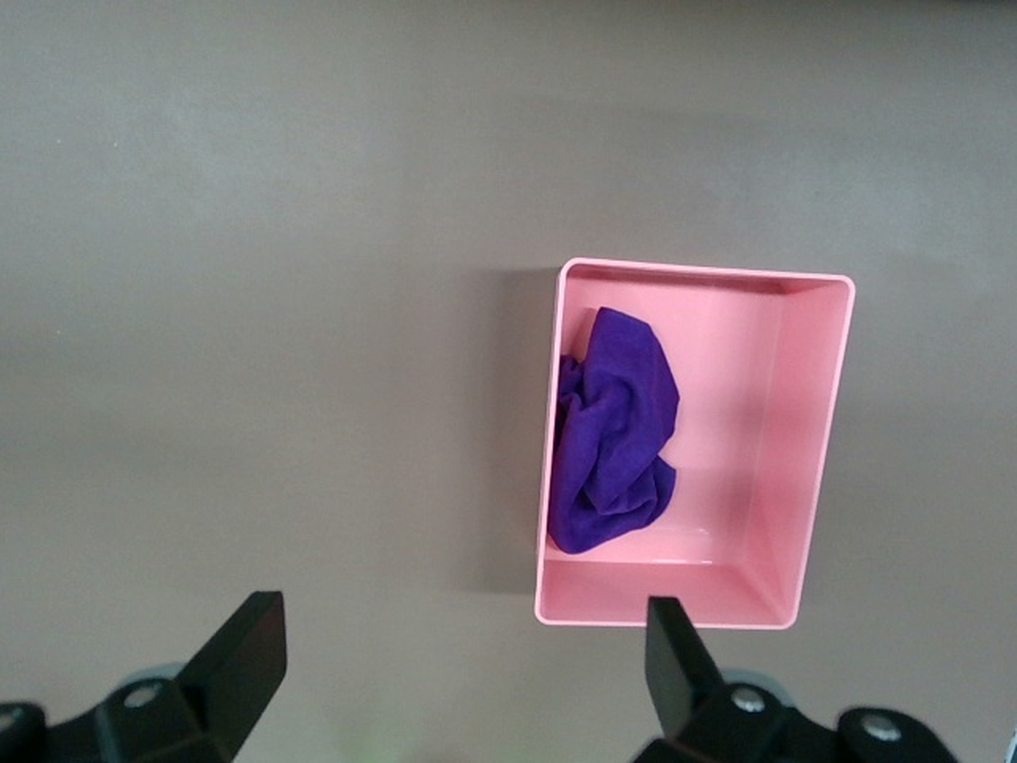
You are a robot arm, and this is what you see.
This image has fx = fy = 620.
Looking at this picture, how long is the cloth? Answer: 22.7 centimeters
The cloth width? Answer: 10.7 centimeters
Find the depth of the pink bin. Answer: 54.9 centimeters
